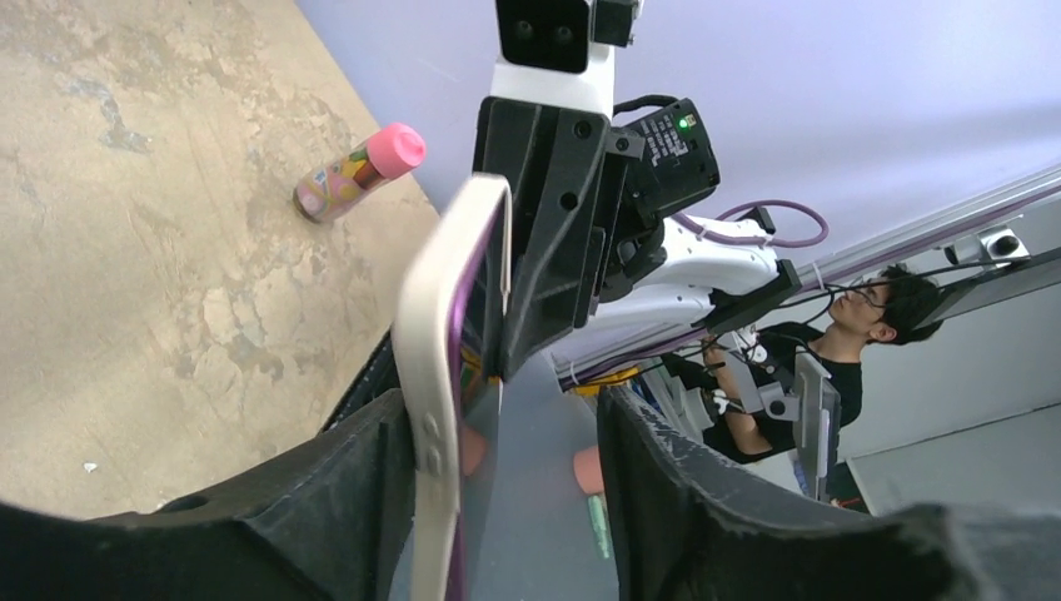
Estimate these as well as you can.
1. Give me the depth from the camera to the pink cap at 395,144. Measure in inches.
About 18.2 inches.
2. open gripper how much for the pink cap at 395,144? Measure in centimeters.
I'd estimate 4.7 centimeters.
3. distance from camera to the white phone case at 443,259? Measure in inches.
I'd say 4.6 inches.
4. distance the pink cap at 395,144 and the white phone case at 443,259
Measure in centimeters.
roughly 38.2 centimeters
